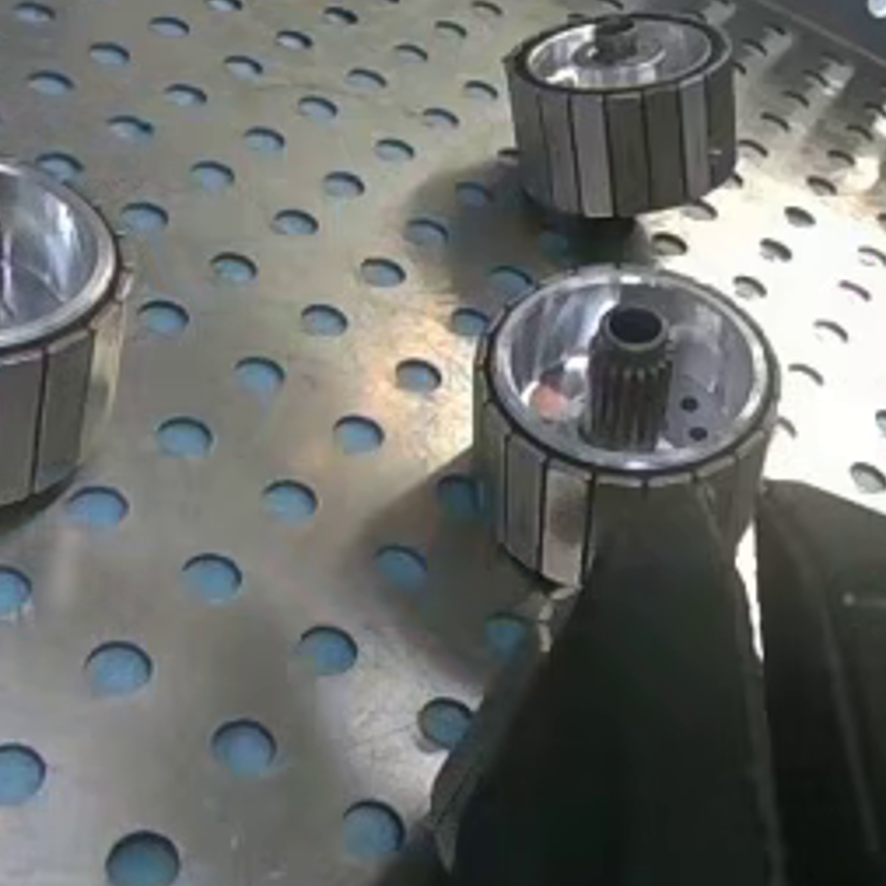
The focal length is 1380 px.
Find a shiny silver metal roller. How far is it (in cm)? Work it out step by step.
Position in the image: (621, 99)
Edge pixels: (517, 129), (733, 102)
Size in the image = √((733 - 517)² + (129 - 102)²) = 218 px
True size ≈ 3.4 cm
Distance from the camera = focal length × true size / size in the image = 1380 × 3.4 / 218 = 21.5 cm
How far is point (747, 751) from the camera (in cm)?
6.6
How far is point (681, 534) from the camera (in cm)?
8.8
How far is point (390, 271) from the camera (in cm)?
20.1
